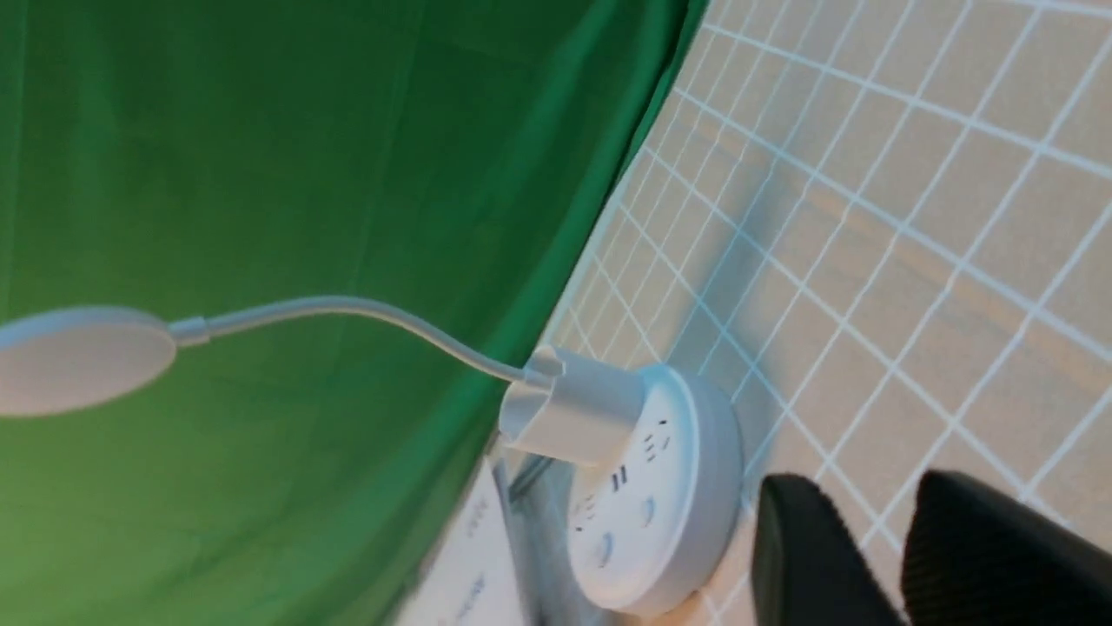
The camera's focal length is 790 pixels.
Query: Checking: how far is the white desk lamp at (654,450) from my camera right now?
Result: 39.5 centimeters
